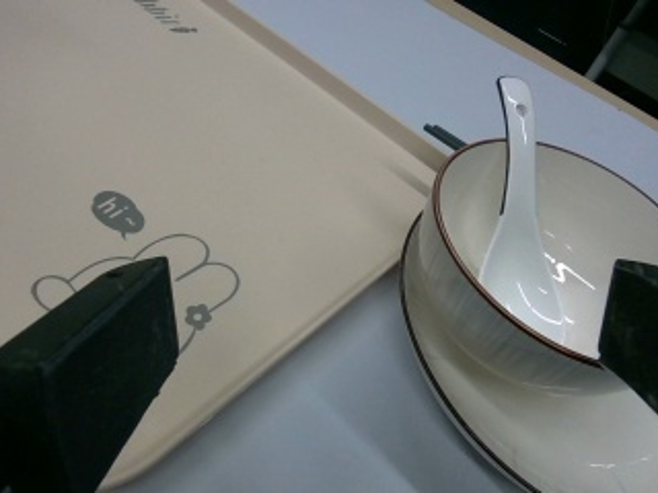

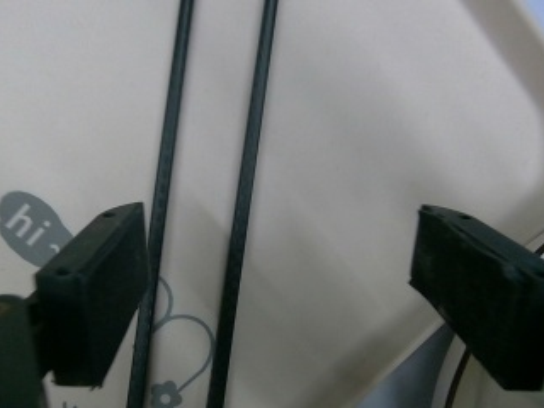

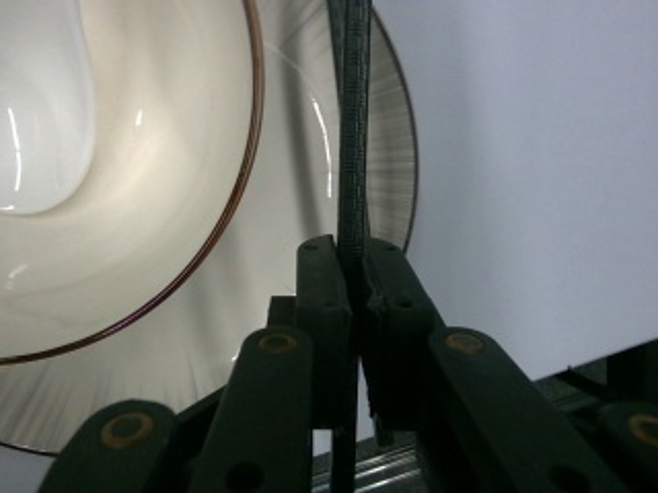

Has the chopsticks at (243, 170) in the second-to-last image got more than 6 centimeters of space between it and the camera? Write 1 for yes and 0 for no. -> 1
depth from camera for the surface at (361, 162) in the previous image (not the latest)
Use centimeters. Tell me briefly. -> Approximately 13.7 centimeters.
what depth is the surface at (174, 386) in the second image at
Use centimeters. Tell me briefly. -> Estimated at 12.8 centimeters.
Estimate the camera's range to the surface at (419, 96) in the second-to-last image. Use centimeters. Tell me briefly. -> 14.0 centimeters from the camera.
